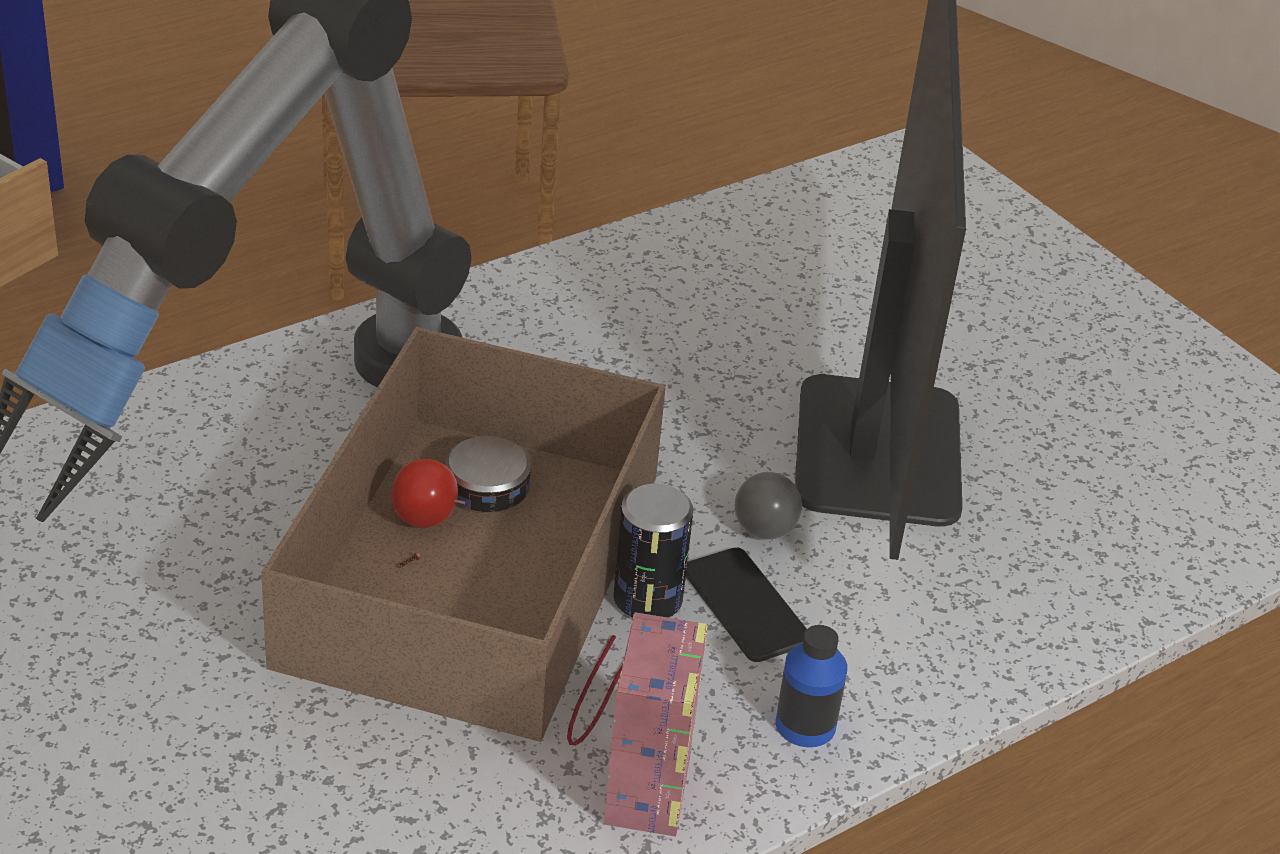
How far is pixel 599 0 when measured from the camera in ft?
16.01

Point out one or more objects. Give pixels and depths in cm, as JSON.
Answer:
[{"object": "phone", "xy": [746, 604], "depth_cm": 201.2}]

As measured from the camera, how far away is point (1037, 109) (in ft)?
15.23

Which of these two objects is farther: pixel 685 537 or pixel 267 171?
pixel 267 171

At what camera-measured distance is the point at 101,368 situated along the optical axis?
1813 mm

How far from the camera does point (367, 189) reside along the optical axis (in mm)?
2061

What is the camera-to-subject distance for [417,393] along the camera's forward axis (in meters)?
2.17

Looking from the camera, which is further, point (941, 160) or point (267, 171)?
point (267, 171)

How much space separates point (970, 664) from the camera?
6.508 feet

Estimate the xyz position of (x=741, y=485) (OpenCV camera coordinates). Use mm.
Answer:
(100, 57, 2084)

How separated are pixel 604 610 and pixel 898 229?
0.46 meters

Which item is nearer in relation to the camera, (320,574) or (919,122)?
(320,574)

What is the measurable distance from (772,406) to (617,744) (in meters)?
0.61

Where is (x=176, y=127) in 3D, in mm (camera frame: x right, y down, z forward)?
(-945, -611, 4331)

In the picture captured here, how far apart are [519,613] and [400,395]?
0.27 metres

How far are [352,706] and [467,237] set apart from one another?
230.3 centimetres

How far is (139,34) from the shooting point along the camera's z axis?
15.120 ft

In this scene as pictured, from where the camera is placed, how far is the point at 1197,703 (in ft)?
10.75
